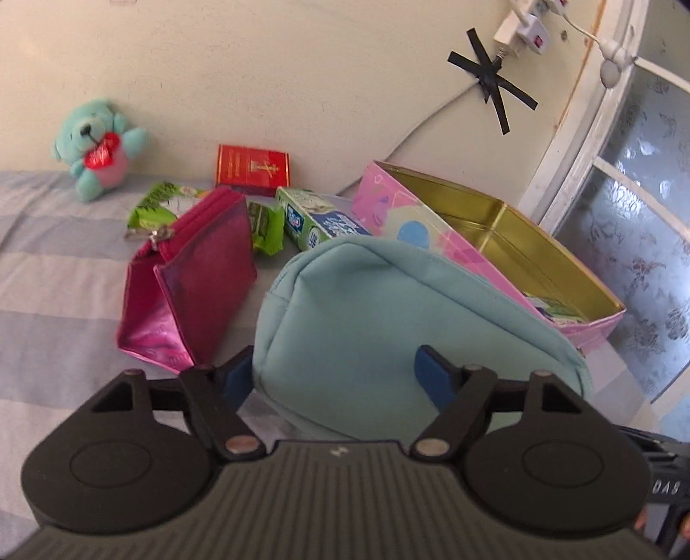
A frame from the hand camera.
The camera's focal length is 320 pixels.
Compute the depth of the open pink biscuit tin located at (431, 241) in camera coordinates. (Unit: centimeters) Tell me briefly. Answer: About 26.9 centimeters.
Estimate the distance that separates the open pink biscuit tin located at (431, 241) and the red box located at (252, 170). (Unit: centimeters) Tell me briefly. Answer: roughly 20.5 centimeters
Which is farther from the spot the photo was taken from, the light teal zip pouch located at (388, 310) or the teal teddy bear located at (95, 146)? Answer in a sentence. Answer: The farther one is the teal teddy bear.
